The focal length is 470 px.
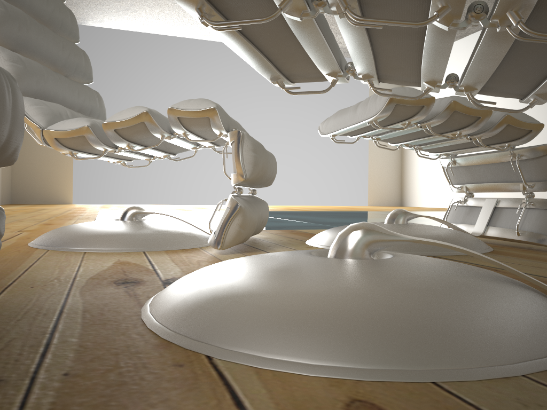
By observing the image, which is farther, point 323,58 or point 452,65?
point 452,65

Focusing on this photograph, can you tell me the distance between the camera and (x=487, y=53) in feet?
1.83

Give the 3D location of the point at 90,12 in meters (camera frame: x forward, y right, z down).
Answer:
(5.99, -2.32, -2.26)

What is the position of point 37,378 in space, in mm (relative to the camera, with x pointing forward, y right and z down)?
(365, -182, 145)

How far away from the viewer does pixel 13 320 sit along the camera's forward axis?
20.9 inches

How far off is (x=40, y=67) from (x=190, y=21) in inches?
210

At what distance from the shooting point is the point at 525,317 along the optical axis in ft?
1.49

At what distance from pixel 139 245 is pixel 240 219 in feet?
0.91

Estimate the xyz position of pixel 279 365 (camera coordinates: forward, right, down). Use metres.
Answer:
(0.39, 0.01, 0.14)

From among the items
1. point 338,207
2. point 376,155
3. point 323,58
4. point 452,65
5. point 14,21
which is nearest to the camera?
point 323,58

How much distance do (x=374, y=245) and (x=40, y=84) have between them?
109 cm

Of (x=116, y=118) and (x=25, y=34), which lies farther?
(x=25, y=34)

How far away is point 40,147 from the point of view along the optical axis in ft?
20.6

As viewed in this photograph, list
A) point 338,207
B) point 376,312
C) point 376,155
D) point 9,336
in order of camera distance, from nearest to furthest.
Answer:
point 376,312 → point 9,336 → point 338,207 → point 376,155

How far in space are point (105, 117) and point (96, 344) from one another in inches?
55.0

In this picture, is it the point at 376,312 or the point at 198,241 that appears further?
the point at 198,241

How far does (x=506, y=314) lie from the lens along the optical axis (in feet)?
1.48

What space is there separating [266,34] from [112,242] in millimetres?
779

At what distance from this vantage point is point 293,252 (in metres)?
0.68

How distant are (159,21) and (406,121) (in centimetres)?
573

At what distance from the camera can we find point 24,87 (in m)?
1.24

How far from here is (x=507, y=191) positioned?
1.47 metres

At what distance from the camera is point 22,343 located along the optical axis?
0.45m
